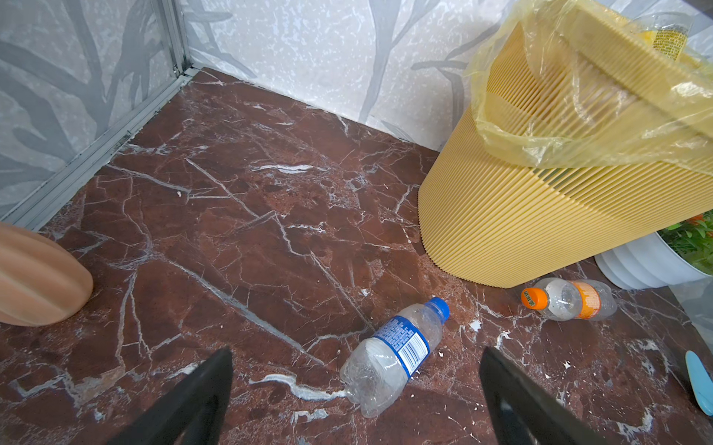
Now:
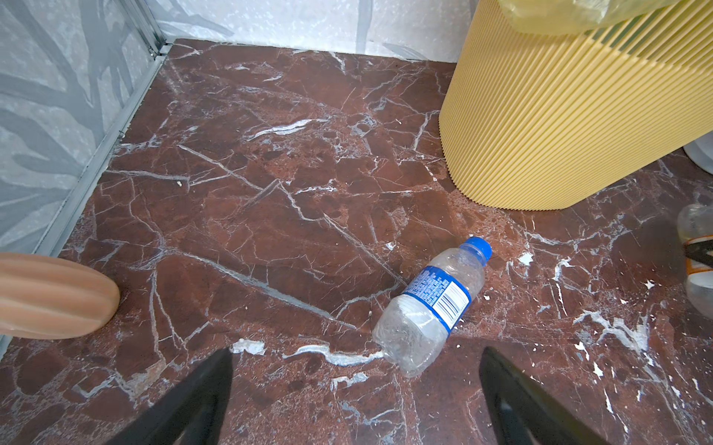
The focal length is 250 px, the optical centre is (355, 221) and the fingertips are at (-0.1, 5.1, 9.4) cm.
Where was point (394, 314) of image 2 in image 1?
[363, 354]
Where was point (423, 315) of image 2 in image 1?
[389, 359]
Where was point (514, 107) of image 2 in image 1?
[478, 202]
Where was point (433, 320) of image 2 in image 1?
[396, 365]
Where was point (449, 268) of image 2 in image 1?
[415, 320]
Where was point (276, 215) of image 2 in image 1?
[267, 243]
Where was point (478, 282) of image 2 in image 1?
[437, 337]
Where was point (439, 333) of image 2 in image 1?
[400, 378]
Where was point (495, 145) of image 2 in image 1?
[461, 226]
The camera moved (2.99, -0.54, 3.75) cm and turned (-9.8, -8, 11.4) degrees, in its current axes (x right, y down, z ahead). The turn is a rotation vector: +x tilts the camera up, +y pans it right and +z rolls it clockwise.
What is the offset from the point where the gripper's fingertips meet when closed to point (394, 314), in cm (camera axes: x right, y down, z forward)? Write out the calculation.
Same point in image 1: (363, 354)
Lens distortion: small
With the camera's turn undone = (363, 354) rotated by (9.8, 8, -11.4) degrees = (417, 298)
Shift in x = 417 − 394 = 23 px
Pixels from centre = 417 − 355 = 62 px
Depth = (focal length × move right − pixels from centre × move ahead) ÷ shift = (250 × 2.99 − 62 × 3.75) ÷ 23 = (747.5 − 232.5) ÷ 23 = 515 ÷ 23 = 22.4 cm
Right of the camera ≈ 3.5 cm
Down from the camera ≈ 7.8 cm
Offset = (right, down, depth) − fingertips = (3.5, 7.8, 22.4) − (-0.1, 5.1, 9.4) = (3.6, 2.7, 13.0) cm
If I closed now, would that point be between the fingertips? no
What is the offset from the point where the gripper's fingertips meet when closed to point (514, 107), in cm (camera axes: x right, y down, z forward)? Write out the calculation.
Same point in image 1: (478, 202)
Lens distortion: small, but non-square pixels can throw off triangulation
Depth by eye ≈ 23.0 cm
Right of the camera ≈ 14.7 cm
Down from the camera ≈ -9.8 cm
Offset = (right, down, depth) − fingertips = (14.7, -9.8, 23.0) − (-0.1, 5.1, 9.4) = (14.8, -14.9, 13.6) cm
If I closed now, would that point be between the fingertips? no
